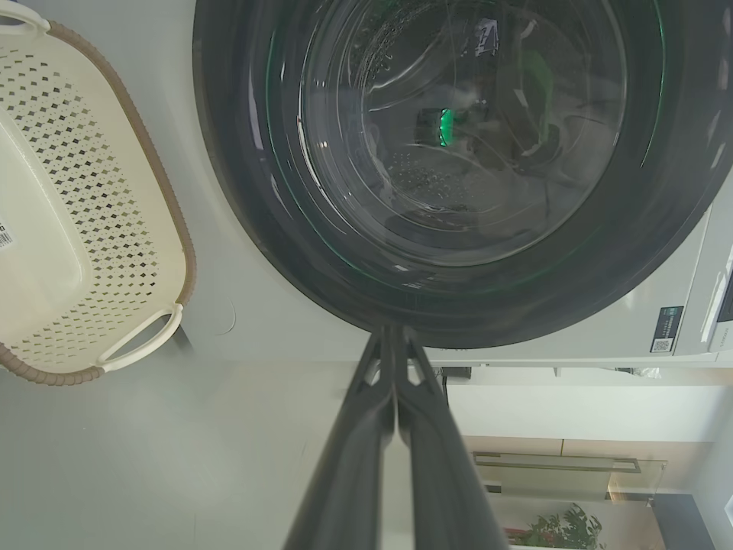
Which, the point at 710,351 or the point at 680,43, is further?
the point at 710,351

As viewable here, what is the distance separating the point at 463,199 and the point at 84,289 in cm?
45.3

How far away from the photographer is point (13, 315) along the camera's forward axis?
40.9cm

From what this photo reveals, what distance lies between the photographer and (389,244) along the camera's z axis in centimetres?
44.9

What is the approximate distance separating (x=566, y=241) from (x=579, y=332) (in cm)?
12.9

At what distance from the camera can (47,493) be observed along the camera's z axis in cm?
41.2

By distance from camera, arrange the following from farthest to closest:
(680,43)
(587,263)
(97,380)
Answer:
(97,380)
(587,263)
(680,43)

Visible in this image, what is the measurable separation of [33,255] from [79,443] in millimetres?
233

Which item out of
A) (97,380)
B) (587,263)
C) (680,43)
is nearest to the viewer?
(680,43)

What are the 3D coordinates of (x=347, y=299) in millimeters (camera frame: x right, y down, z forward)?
(-21, 29, 430)

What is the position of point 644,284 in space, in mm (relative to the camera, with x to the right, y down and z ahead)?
(305, 10, 390)

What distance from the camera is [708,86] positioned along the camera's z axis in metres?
0.268

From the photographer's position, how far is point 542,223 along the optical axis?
0.385 meters

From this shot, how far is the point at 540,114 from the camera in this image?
14.67 inches

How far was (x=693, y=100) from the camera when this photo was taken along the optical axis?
0.912 ft

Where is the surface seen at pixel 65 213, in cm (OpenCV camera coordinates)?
(-33.1, -6.7, 42.4)

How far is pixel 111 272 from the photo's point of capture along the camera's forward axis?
1.462 ft

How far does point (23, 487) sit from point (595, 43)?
0.712 meters

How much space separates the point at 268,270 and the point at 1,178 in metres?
0.288

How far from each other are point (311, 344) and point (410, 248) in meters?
0.186

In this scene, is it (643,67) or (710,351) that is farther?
(710,351)

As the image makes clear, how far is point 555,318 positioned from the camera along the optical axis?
0.384 m
